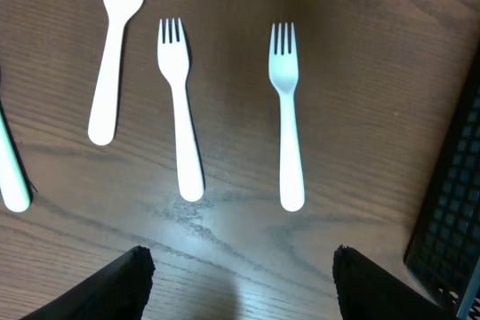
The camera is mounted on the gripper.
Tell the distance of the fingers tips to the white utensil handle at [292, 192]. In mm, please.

About 175 millimeters from the white utensil handle at [292, 192].

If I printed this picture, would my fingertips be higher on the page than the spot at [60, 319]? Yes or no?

Yes.

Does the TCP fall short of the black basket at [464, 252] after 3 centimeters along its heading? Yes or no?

Yes

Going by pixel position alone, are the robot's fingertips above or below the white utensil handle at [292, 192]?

In the image, the robot's fingertips are below the white utensil handle at [292, 192].

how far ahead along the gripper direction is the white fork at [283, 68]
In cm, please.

Roughly 18.5 centimeters.

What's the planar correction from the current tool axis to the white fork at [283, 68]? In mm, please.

The alignment correction needed for the white fork at [283, 68] in the gripper's frame is 36 millimeters to the right and 35 millimeters up.

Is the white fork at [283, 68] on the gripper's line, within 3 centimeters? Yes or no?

No

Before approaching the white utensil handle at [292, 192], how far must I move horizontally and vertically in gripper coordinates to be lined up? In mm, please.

The sideways and vertical offset from the gripper's axis to the white utensil handle at [292, 192] is 48 millimeters to the right and 70 millimeters down.

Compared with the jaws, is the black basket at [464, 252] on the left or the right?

Right, as far as I can tell.

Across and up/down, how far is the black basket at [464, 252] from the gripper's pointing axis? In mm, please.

The alignment correction needed for the black basket at [464, 252] in the end effector's frame is 162 millimeters to the right and 78 millimeters down.

